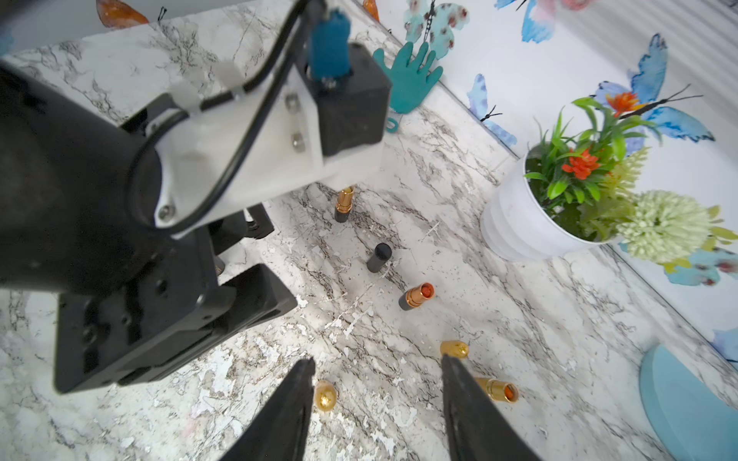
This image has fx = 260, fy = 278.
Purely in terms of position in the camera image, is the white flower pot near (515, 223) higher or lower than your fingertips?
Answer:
higher
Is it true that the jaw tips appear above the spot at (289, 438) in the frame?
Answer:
yes
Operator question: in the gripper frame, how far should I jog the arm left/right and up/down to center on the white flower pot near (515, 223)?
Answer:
right: 16.9 cm; down: 4.4 cm
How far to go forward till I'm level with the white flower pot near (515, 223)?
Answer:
21.5 cm
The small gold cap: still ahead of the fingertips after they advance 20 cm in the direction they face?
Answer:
no
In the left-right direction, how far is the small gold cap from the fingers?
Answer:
left: 4.4 cm
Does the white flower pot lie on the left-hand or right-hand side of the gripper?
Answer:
right
